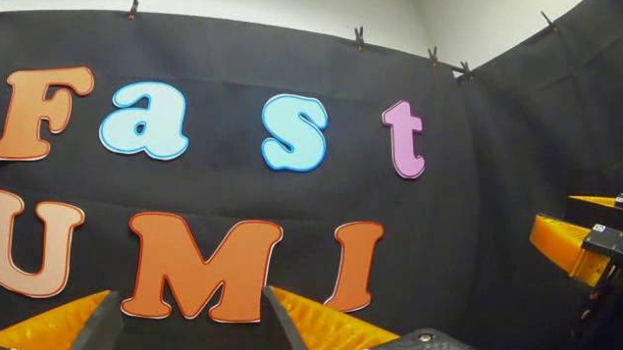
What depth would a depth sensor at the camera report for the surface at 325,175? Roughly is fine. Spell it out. Four hundred seventy-four millimetres.
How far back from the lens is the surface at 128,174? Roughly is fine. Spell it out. Three hundred fifty-one millimetres.
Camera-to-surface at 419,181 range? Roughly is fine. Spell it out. Five hundred forty-four millimetres.
